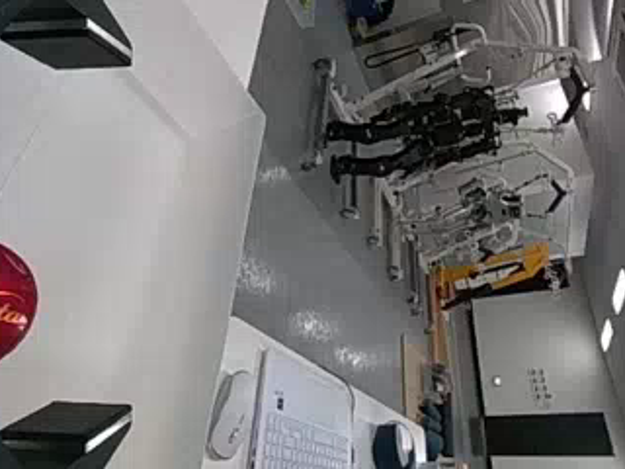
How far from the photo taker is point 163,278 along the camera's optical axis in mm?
361

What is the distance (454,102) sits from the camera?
8.366 feet

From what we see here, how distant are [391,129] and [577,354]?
274.31 inches

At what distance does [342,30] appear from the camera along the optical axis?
4141mm

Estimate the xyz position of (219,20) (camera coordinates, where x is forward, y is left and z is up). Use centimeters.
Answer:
(58.7, 12.6, 29.3)

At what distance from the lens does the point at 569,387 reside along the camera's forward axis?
7222 mm

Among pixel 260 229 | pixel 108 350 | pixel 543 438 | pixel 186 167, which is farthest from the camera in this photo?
pixel 543 438

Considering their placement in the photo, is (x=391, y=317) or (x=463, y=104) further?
(x=391, y=317)

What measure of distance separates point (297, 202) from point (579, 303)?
7418 mm

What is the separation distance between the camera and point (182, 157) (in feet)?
1.393

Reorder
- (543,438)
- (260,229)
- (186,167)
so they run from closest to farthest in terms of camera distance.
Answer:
1. (186,167)
2. (260,229)
3. (543,438)

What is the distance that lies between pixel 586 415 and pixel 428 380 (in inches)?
176.91

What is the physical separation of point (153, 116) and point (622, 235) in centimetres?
664.8

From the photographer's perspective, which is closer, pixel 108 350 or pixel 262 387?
pixel 108 350

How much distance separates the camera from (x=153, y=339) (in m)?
0.335

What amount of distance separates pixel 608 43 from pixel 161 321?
245.23 inches

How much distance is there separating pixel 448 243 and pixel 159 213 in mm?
4831

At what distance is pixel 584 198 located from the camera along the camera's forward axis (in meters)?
5.902

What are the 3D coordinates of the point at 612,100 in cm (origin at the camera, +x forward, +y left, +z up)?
(499.4, -374.6, 167.8)

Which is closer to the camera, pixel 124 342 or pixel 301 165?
pixel 124 342

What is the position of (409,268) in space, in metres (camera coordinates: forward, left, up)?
(4.778, -1.105, -0.389)

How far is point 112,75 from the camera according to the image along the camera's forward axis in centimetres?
36.7

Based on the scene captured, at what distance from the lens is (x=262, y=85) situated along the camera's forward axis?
8.185 feet
